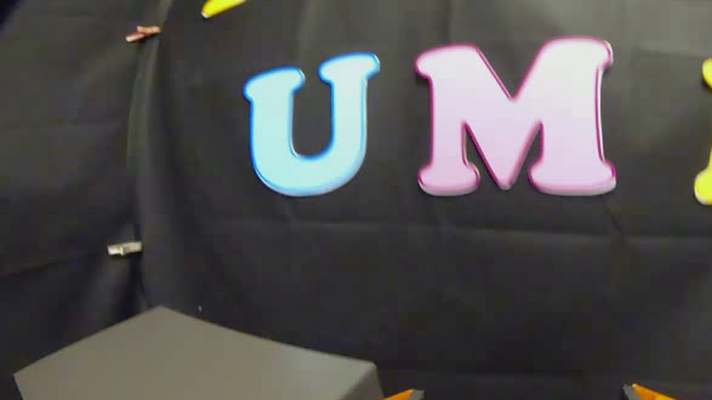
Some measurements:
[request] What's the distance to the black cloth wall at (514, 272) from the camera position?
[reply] 647 millimetres, roughly.
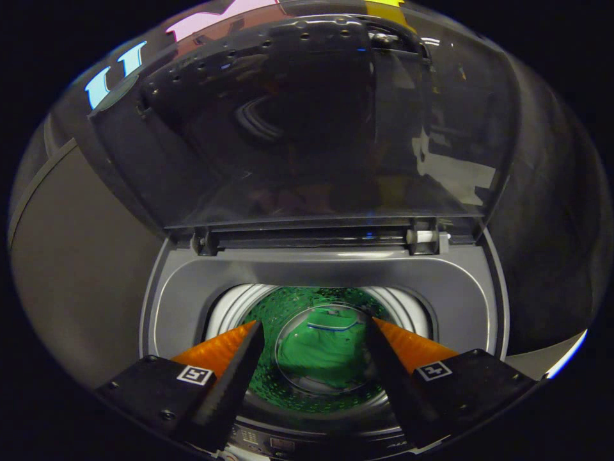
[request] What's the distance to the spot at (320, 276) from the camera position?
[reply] 207 millimetres, roughly.
